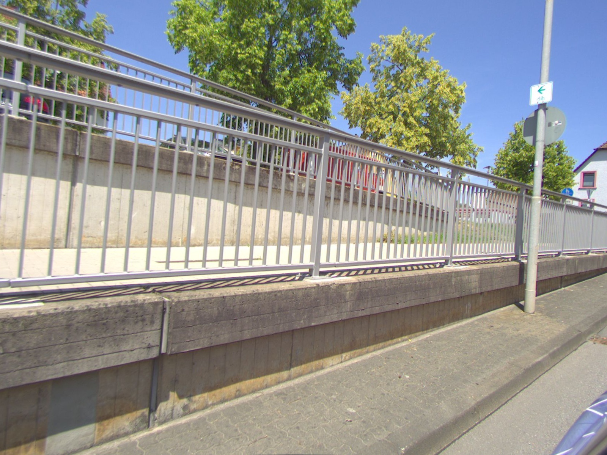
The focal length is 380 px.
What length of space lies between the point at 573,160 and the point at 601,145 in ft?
56.7

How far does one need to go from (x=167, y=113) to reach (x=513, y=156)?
3022 centimetres

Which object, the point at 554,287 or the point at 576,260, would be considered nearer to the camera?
the point at 554,287

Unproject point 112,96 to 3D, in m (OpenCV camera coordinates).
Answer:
(-1.11, -0.73, 2.15)

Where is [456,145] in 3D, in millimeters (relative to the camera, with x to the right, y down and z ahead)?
(7104, -3670, 17633)

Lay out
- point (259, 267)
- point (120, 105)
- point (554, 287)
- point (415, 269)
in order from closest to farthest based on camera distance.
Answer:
point (120, 105)
point (259, 267)
point (415, 269)
point (554, 287)

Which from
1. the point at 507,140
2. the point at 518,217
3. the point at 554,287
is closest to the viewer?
the point at 518,217

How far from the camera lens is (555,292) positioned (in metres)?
7.33

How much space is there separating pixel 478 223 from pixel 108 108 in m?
4.94

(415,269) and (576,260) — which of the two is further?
(576,260)

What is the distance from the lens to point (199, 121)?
8.38 feet

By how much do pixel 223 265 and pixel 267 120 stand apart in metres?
1.60

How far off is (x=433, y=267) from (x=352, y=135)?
209cm

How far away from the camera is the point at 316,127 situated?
10.6 ft

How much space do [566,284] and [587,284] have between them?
57cm

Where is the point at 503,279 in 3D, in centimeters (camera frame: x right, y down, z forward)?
(296, 74, 566)

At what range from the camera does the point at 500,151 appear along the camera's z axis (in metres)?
28.9

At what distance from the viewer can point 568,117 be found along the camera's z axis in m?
5.63

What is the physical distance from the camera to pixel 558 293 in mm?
7172

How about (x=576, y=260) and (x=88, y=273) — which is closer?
(x=88, y=273)

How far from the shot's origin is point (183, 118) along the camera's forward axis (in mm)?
2493

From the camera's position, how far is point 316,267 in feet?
14.1

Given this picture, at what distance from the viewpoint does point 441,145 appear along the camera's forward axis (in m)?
18.0
